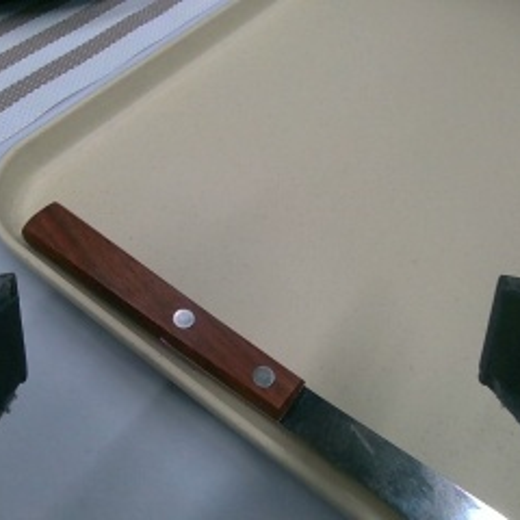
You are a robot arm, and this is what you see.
Operator: What is the direct line distance between the tray seen at (354,157) and the brown wooden handle seen at (61,237)? Tell me briefly.
Robot: Straight line: 11.8 centimetres.
Operator: What distance separates the knife from the camera? Tell me briefly.
Robot: Approximately 11.6 centimetres.
Operator: Judging by the image, how wide do you think the brown wooden handle is? Tell me briefly.
Robot: Looks like 1.4 centimetres.
Operator: The brown wooden handle or the tray: which one is farther away from the camera? Answer in a sentence.
Robot: The tray lies farther out.
Operator: How long is the brown wooden handle in actual size? Answer in a sentence.
Robot: I'd say 9.7 centimetres.
